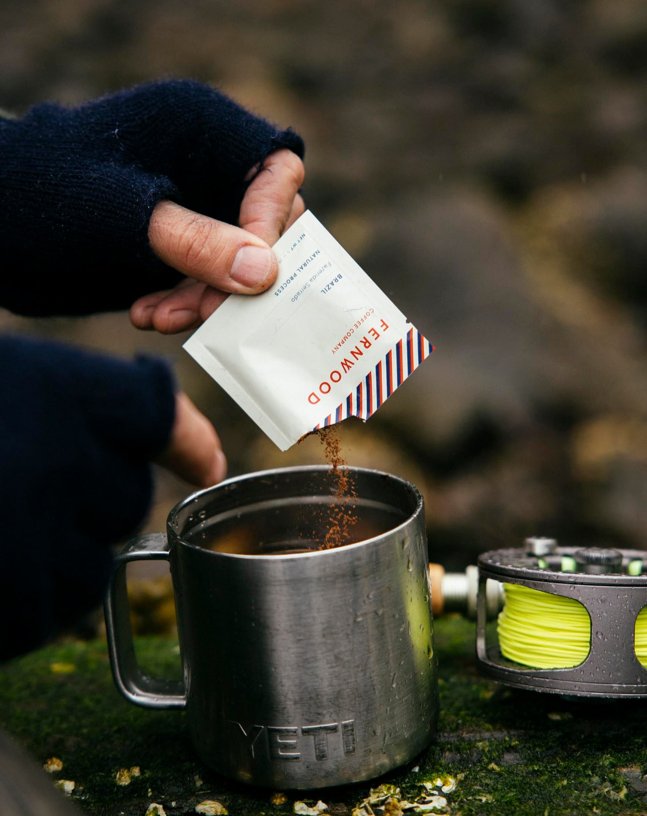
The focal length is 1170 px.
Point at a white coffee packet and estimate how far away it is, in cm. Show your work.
Pixel: (309, 341)
Edges: (209, 373), (400, 311)
Size in the image = √((400 − 209)² + (373 − 311)²) = 201 px
Actual size ≈ 7.8 cm
Distance from the camera = focal length × actual size / size in the image = 1170 × 7.8 / 201 = 45.4 cm
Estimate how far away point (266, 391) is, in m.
0.458
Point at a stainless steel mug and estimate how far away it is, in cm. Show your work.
Pixel: (294, 630)
Edges: (218, 485), (370, 777)
Size in the image = √((370 − 218)² + (777 − 485)²) = 329 px
Actual size ≈ 12.0 cm
Distance from the camera = focal length × actual size / size in the image = 1170 × 12.0 / 329 = 42.7 cm
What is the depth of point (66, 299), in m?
0.559
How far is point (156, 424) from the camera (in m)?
0.616
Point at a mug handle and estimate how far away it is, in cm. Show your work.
Pixel: (123, 632)
Edges: (128, 542), (144, 708)
Size in the image = √((144 − 128)² + (708 − 542)²) = 167 px
Actual size ≈ 6.6 cm
Distance from the camera = focal length × actual size / size in the image = 1170 × 6.6 / 167 = 46.2 cm
